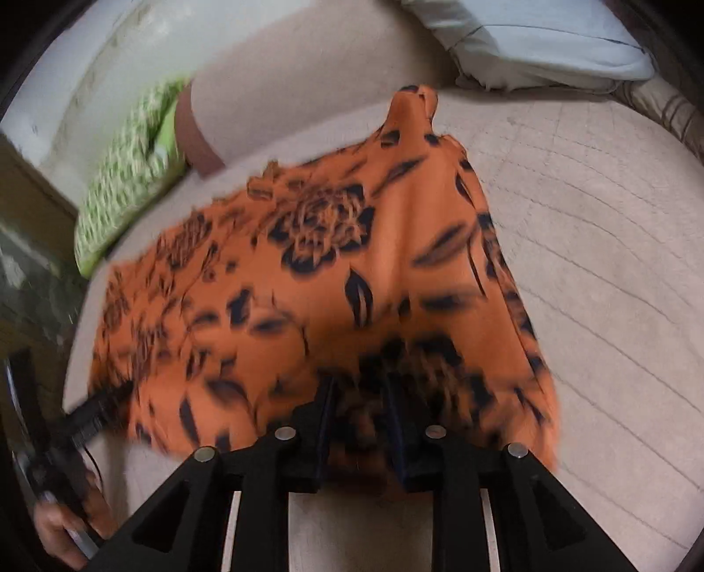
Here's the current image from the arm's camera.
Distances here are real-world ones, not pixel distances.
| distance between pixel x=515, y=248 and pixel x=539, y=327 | 5 centimeters |
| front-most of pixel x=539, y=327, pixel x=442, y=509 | pixel x=442, y=509 |
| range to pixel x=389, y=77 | 29 centimeters |
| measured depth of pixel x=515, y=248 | 14 centimeters |
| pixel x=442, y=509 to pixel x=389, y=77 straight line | 46 centimeters |
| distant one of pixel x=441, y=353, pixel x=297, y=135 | pixel x=297, y=135 |
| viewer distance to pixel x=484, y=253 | 11 centimeters |
